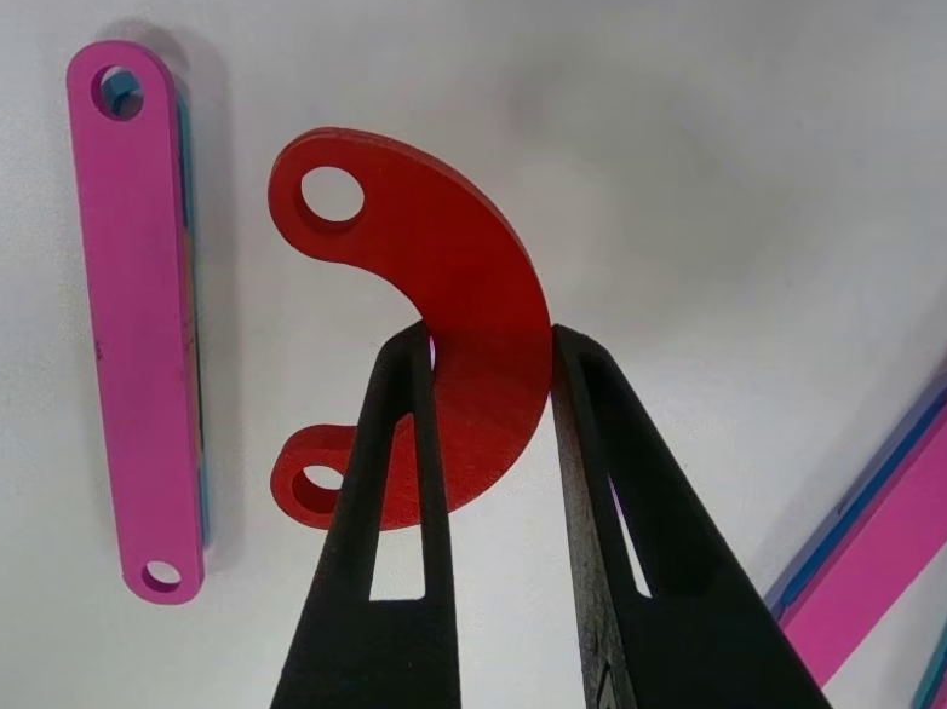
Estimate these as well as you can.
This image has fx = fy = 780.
Prompt: Would the pink bar at (125, 150) go between two walls 40 millimeters apart?
Response: Yes

